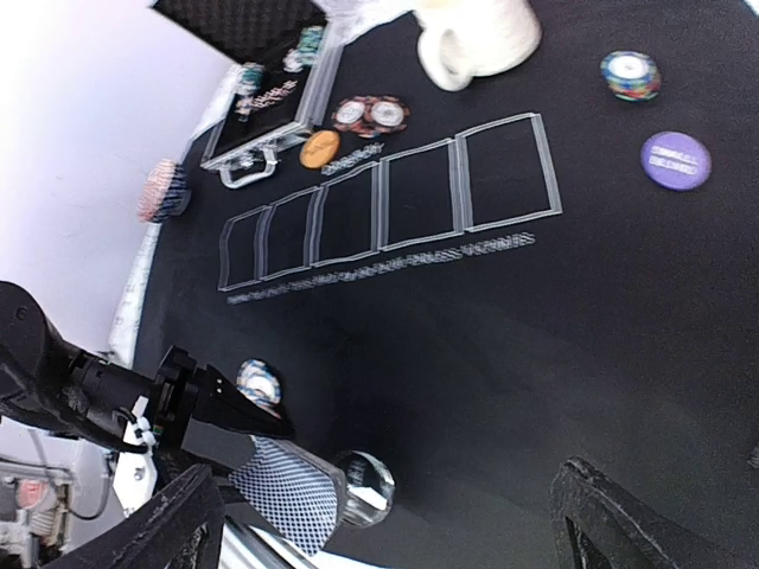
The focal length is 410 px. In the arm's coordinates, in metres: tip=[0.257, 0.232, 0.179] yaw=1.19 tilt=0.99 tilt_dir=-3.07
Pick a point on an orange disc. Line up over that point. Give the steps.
Orange disc: pixel (320, 148)
Going straight down, the gripper lands at: (539, 454)
Gap right in the picture ≈ -0.182 m
Gap up in the picture ≈ 0.321 m
Picture right, in the arm's axes = (cos(yaw), sin(yaw)) = (cos(1.19), sin(1.19)) = (0.372, 0.928)
Picture up, in the arm's axes = (-sin(yaw), cos(yaw)) = (-0.928, 0.372)
Move = gap right * picture right + gap up * picture up = -0.182 * (0.372, 0.928) + 0.321 * (-0.928, 0.372) = (-0.366, -0.049) m
New position = tip + move = (0.257, 0.232) + (-0.366, -0.049) = (-0.109, 0.183) m
Distance to move = sqrt((-0.366)^2 + (-0.049)^2) = 0.369 m
Lined up already (within 0.02 m)? 0.369 >= 0.02, so no
